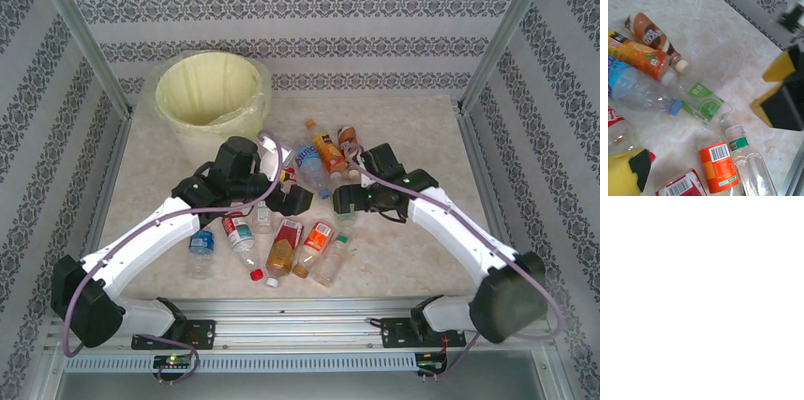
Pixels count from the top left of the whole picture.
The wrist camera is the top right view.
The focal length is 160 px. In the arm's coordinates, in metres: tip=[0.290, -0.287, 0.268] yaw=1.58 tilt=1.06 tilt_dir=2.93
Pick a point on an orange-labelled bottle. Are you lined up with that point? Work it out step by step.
Orange-labelled bottle: at (719, 163)
Going straight down, the gripper lands at: (684, 183)
Offset right in the image ≈ 0.054 m
Offset up in the image ≈ 0.033 m
Image right, in the arm's axes = (cos(yaw), sin(yaw)) = (cos(1.58), sin(1.58)) = (-0.009, 1.000)
Image up, in the arm's axes = (-sin(yaw), cos(yaw)) = (-1.000, -0.009)
Move = offset right · image right + offset up · image up = 0.054 · (-0.009, 1.000) + 0.033 · (-1.000, -0.009) = (-0.033, 0.054) m
Goal = tip + move = (0.290, -0.287) + (-0.033, 0.054) = (0.257, -0.233) m
Length of the move = √((-0.033)² + 0.054²) = 0.063 m
Lined up (within 0.02 m)? 0.063 ≥ 0.02, so no
